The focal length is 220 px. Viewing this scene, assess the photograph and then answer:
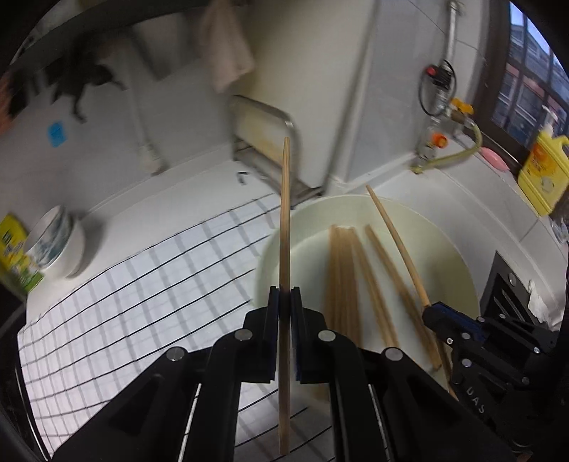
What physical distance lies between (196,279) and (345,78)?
33.6cm

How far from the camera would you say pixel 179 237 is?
30.8 centimetres

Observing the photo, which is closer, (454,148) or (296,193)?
(296,193)

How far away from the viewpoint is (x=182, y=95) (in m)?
0.318

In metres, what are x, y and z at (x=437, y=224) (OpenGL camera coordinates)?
(0.330, 0.029, -0.382)

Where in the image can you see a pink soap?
[494, 159]

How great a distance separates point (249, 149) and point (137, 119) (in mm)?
270

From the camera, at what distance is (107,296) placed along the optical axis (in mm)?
258

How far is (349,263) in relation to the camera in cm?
28.9

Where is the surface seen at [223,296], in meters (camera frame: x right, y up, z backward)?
(-0.083, -0.079, -0.283)

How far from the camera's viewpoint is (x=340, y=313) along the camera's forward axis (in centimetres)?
24.5

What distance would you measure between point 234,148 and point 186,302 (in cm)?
36.0

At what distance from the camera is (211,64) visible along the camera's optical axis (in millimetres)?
257

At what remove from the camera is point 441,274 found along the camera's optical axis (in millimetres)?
269

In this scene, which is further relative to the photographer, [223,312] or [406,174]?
[406,174]

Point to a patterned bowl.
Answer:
[59, 242]

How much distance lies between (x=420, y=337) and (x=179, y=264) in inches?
14.13

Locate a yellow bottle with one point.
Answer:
(543,174)

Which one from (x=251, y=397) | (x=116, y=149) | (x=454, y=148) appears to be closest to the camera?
(x=251, y=397)

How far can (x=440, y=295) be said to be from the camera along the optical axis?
0.257 metres
